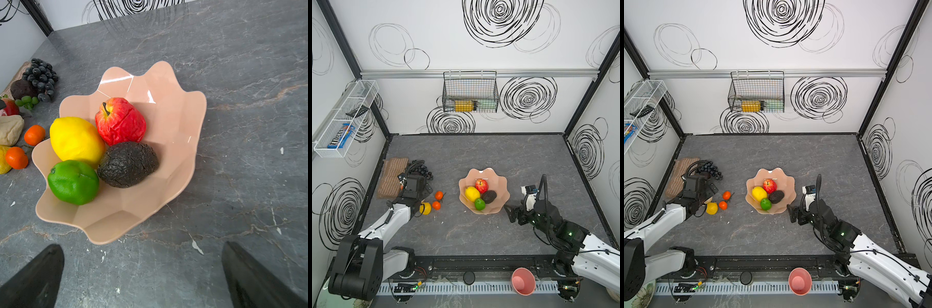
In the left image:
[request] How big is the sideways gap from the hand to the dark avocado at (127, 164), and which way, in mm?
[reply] Left by 15 mm
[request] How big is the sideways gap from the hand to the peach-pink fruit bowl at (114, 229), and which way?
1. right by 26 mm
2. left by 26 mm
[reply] 2
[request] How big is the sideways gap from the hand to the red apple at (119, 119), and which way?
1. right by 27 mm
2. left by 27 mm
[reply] 2
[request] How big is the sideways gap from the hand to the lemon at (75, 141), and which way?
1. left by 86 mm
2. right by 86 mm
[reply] 1
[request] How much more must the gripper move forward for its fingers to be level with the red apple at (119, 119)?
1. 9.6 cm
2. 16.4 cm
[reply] 2
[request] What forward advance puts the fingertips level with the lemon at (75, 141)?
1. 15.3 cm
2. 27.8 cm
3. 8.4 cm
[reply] 1
